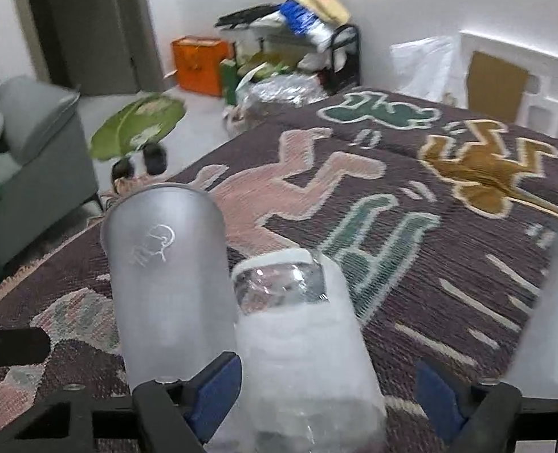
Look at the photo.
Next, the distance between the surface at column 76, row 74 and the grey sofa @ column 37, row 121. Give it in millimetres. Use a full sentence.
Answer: The estimated distance from the grey sofa @ column 37, row 121 to the surface at column 76, row 74 is 1970 millimetres.
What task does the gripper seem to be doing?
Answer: Reaching to grasp a pale container
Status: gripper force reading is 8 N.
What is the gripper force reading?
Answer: 8 N
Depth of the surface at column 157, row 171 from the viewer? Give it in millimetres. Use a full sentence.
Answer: The distance between the lens and the surface at column 157, row 171 is 1909 millimetres.
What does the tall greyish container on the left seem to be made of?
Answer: It seems to be made of frosted, translucent plastic.
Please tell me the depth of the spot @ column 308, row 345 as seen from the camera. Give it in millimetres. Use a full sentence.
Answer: From the look of it, the spot @ column 308, row 345 is 178 millimetres from the camera.
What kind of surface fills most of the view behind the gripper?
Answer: It is a dark, patterned fabric surface with pink, green and mustard shapes.
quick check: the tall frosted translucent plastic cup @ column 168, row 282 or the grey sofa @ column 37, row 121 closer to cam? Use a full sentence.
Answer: In this photo, of the tall frosted translucent plastic cup @ column 168, row 282 and the grey sofa @ column 37, row 121, the one closer to the camera is the tall frosted translucent plastic cup.
